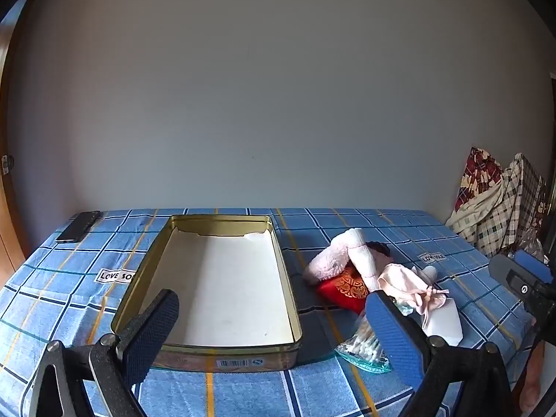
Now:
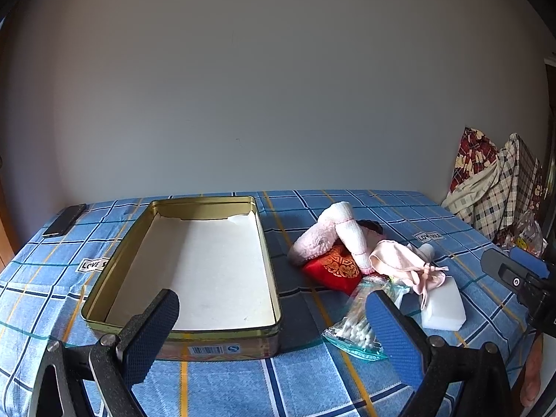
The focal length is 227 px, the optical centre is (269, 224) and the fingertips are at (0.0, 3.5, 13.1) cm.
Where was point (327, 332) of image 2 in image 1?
[339, 348]
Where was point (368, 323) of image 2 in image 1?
[375, 339]
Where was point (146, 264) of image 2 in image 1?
[166, 278]
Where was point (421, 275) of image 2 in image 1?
[424, 297]
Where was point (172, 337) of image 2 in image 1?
[200, 352]
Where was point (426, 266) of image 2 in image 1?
[428, 289]
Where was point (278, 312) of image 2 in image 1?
[299, 331]
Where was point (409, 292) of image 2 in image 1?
[412, 312]
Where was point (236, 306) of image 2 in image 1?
[257, 322]
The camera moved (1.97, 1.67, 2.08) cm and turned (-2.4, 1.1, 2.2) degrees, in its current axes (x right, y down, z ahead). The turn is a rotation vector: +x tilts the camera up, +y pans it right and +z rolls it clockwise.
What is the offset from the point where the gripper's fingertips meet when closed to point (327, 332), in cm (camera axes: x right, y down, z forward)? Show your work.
Match in image 1: (339, 348)
Lens distortion: too large to triangulate
Depth ≈ 18.2 cm
Right of the camera ≈ 5.1 cm
Down from the camera ≈ 9.6 cm
Offset = (right, down, depth) - fingertips = (5.1, 9.6, 18.2) - (0.0, 3.5, 13.1) = (5.1, 6.1, 5.1) cm
Between the fingers? no
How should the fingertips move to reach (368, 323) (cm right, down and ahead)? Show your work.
Match in image 1: (375, 339)
Lens distortion: too large to triangulate
Depth ≈ 17.9 cm
Right of the camera ≈ 9.0 cm
Down from the camera ≈ 9.0 cm
Offset = (right, down, depth) - fingertips = (9.0, 9.0, 17.9) - (0.0, 3.5, 13.1) = (9.0, 5.5, 4.8) cm
Between the fingers? no
